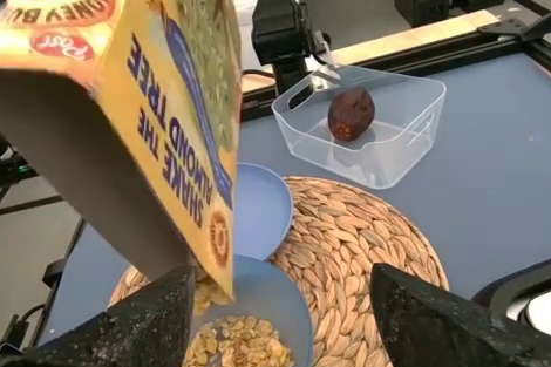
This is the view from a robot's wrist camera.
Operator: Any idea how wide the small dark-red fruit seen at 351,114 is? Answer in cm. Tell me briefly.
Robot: Close to 6.9 centimeters.
